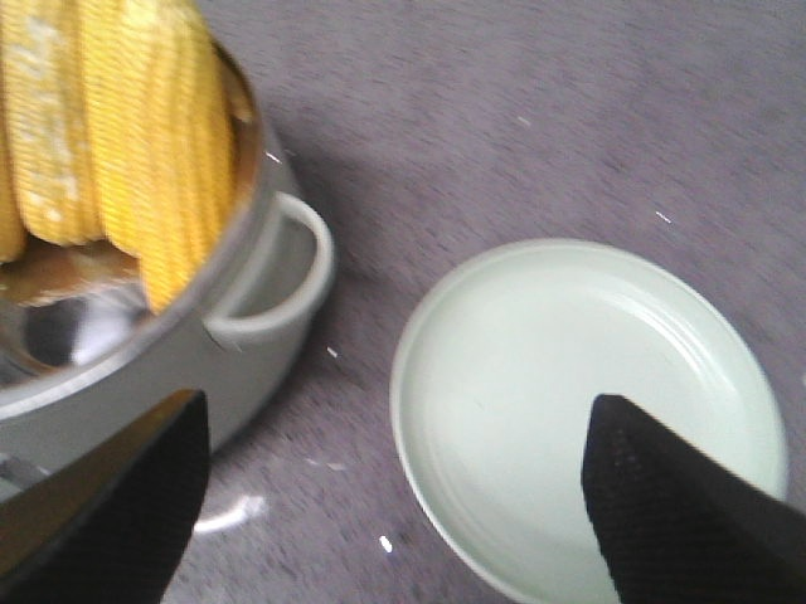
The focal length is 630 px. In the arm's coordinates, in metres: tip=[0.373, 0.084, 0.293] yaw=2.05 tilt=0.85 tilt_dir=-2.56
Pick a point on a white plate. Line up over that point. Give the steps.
White plate: at (535, 327)
Spot straight below the gripper: (439, 545)
Error right in the picture ≈ 0.058 m
Error up in the picture ≈ 0.118 m
Picture right, in the arm's axes = (cos(yaw), sin(yaw)) = (cos(2.05), sin(2.05)) = (-0.461, 0.887)
Picture up, in the arm's axes = (-sin(yaw), cos(yaw)) = (-0.887, -0.461)
Move = error right * picture right + error up * picture up = 0.058 * (-0.461, 0.887) + 0.118 * (-0.887, -0.461) = (-0.131, -0.003) m
New position = tip + move = (0.373, 0.084) + (-0.131, -0.003) = (0.242, 0.081) m
Distance to move = sqrt((-0.131)^2 + (-0.003)^2) = 0.131 m
Lined up already (within 0.02 m)? 0.131 >= 0.02, so no
